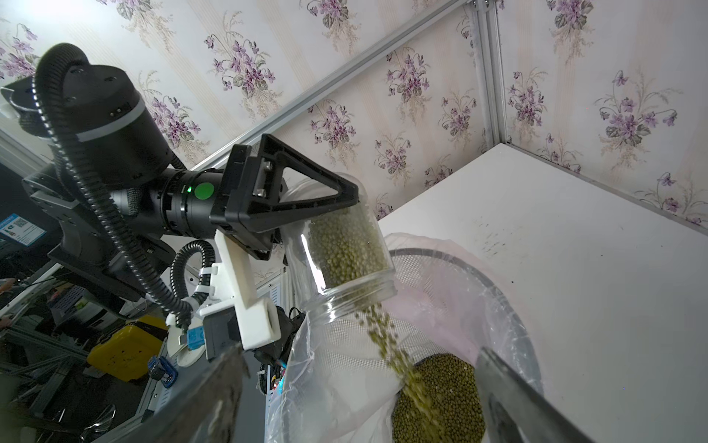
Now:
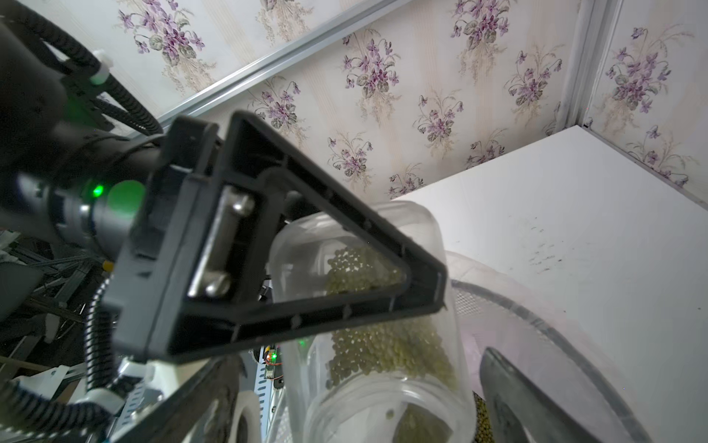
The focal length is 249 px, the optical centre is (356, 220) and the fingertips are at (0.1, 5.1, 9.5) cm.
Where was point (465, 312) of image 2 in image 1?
[412, 270]
